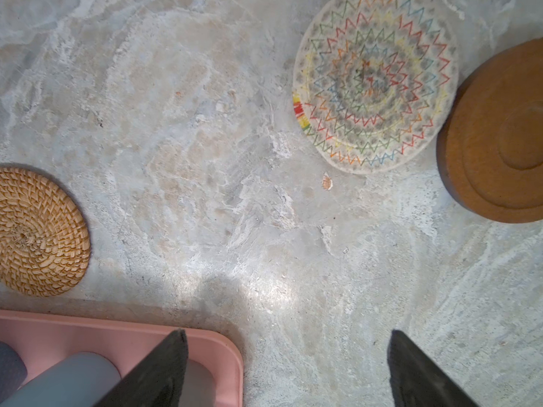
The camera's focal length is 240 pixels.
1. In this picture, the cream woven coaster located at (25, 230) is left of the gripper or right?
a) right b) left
b
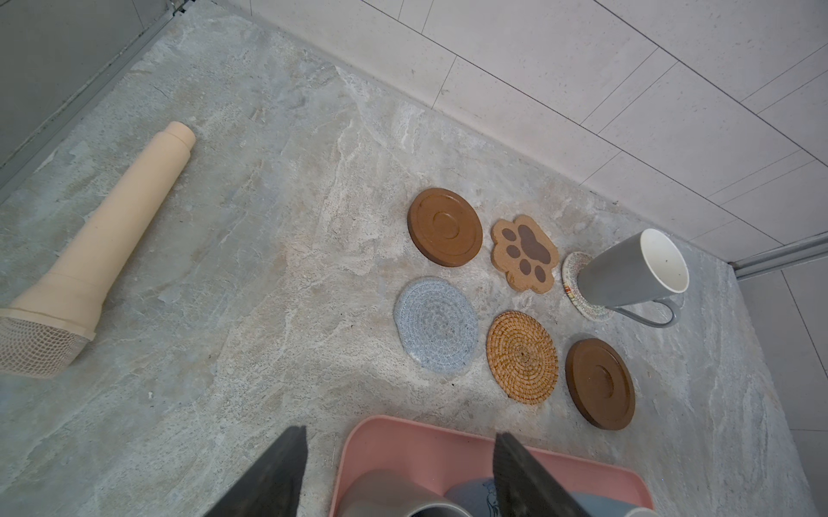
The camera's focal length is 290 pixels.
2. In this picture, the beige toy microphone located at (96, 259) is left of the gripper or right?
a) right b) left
b
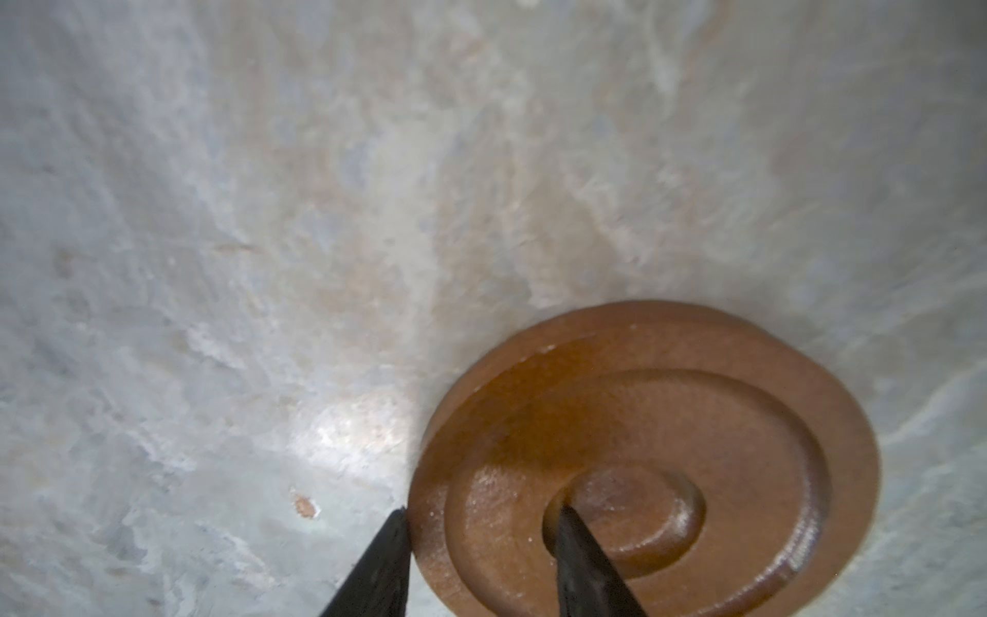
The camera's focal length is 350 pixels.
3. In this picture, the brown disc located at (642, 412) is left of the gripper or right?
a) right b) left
a
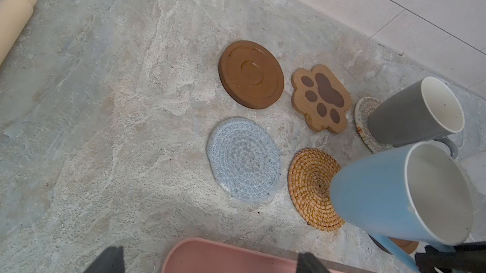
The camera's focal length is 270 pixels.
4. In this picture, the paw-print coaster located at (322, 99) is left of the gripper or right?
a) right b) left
a
